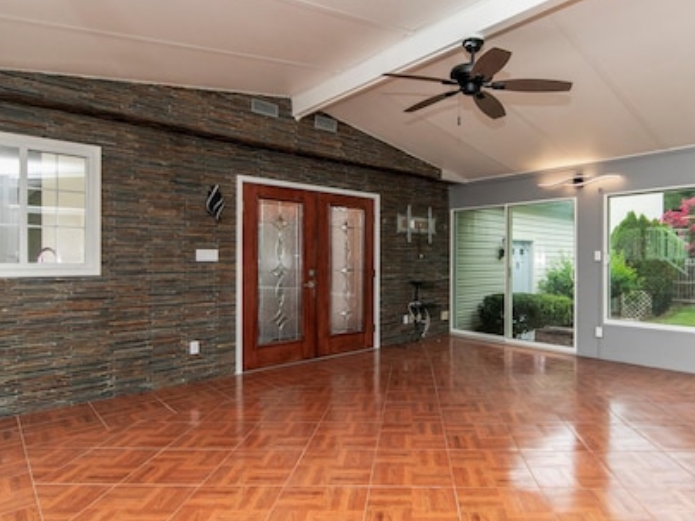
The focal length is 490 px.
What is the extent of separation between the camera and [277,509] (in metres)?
2.44

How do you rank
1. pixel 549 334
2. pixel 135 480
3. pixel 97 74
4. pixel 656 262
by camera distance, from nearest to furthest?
pixel 135 480, pixel 97 74, pixel 656 262, pixel 549 334

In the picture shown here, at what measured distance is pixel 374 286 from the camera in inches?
264

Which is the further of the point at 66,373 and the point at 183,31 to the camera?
the point at 66,373

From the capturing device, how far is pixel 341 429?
358 centimetres

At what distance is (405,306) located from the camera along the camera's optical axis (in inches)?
278

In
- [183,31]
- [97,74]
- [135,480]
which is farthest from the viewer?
[97,74]

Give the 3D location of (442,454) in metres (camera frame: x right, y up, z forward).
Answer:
(0.62, -1.24, 3.02)

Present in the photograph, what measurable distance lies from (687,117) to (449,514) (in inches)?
172

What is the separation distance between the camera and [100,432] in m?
3.71

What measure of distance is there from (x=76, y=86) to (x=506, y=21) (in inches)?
136

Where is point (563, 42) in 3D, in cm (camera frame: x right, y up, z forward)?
(170, 171, 368)

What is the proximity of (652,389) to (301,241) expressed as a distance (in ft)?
13.4

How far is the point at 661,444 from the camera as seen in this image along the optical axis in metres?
3.00

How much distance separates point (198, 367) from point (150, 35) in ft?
10.2

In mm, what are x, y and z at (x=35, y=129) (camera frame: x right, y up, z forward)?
(-2523, 1064, 4360)

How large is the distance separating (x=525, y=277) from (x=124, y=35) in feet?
18.1

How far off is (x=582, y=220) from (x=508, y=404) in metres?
3.11

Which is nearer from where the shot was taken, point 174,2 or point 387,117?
point 174,2

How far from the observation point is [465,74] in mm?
3297

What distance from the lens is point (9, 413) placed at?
13.7 ft

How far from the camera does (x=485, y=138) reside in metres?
5.84

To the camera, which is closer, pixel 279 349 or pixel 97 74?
pixel 97 74
